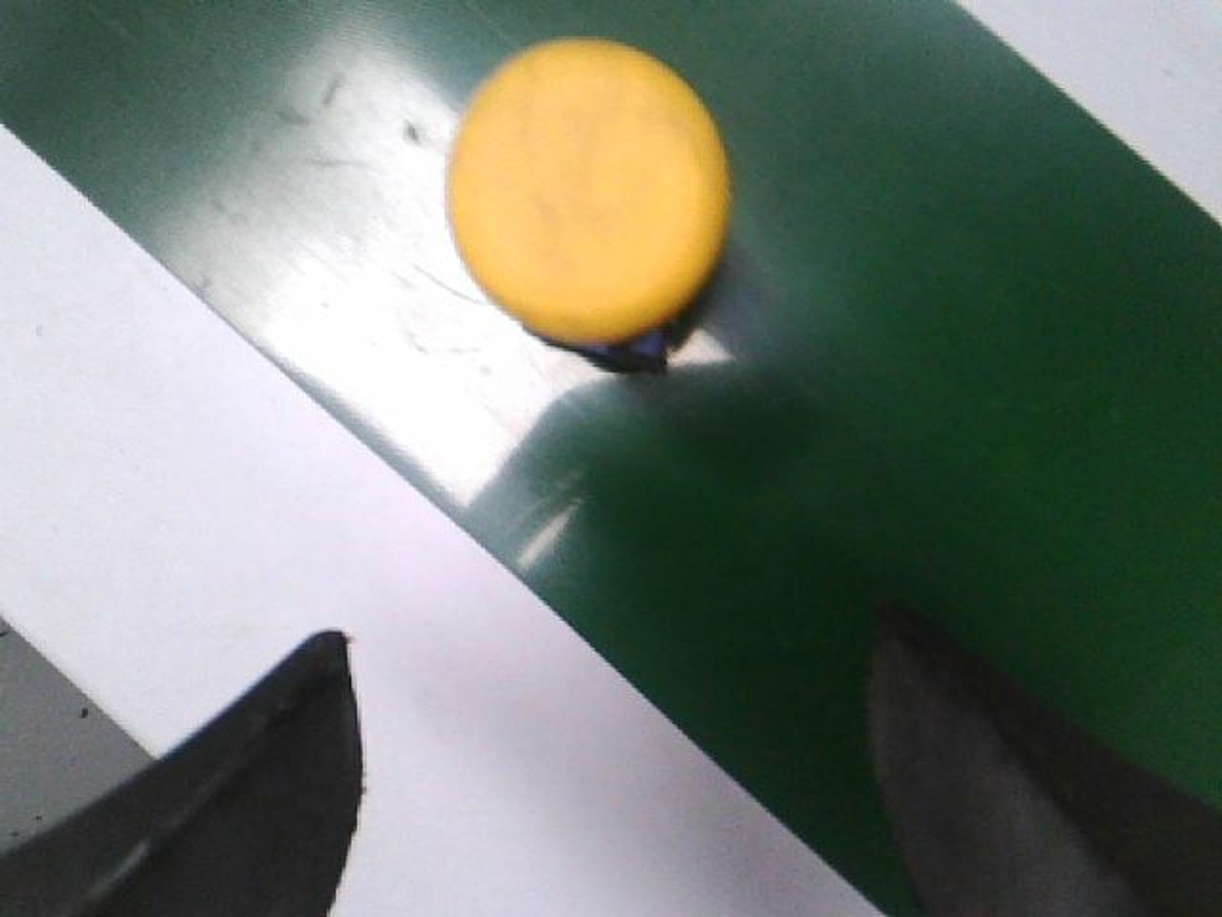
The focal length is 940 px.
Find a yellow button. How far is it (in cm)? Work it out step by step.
Location: (587, 191)
Edge pixels: (447, 190), (728, 190)
Apparent size = 728 - 447 = 281 px
Real size ≈ 4.0 cm
Depth = focal length · real size / apparent size = 940 · 4.0 / 281 = 13.4 cm
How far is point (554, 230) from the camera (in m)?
0.130
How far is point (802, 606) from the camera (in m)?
0.198
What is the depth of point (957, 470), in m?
0.194
